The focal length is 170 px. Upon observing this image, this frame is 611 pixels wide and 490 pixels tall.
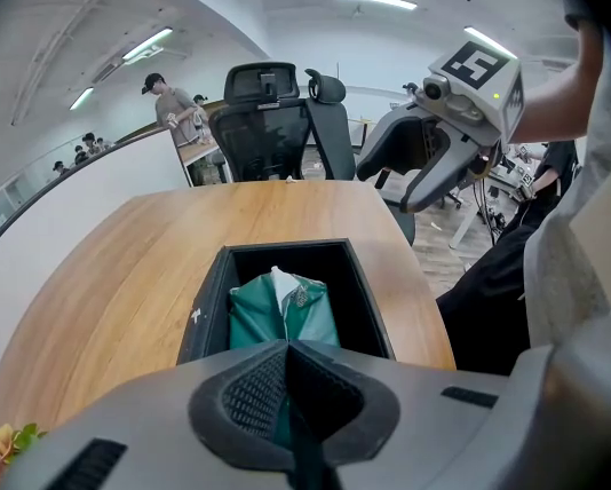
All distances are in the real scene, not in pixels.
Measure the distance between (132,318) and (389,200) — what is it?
833 mm

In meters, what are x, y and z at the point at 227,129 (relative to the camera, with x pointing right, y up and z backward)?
(-0.343, 0.533, -0.658)

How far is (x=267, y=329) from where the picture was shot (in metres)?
0.117

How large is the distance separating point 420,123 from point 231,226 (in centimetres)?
36.6

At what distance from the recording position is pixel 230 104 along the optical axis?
59.6cm

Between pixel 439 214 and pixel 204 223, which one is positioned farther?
pixel 439 214

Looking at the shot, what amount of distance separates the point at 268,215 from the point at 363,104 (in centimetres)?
426.8

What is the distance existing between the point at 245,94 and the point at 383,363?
91.4cm

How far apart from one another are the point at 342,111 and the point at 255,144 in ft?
1.920

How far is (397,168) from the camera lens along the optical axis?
218 millimetres

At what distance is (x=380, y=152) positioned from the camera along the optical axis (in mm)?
180

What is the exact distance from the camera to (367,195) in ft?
1.523

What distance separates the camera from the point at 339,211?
39.4 centimetres

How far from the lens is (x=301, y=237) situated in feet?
1.057

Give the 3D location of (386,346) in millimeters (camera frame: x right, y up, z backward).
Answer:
(55, -66, -100)

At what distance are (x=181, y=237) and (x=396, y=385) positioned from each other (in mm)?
423

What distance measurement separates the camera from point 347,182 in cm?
53.1

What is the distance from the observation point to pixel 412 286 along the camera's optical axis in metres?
0.240

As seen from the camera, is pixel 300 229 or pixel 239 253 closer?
pixel 239 253

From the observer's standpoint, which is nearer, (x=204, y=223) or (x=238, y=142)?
(x=204, y=223)

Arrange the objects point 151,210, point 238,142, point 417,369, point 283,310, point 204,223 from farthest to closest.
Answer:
point 238,142 → point 151,210 → point 204,223 → point 283,310 → point 417,369

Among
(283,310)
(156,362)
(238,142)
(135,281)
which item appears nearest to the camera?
(283,310)

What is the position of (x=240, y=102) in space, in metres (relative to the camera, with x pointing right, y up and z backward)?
(-0.261, 0.625, -0.597)
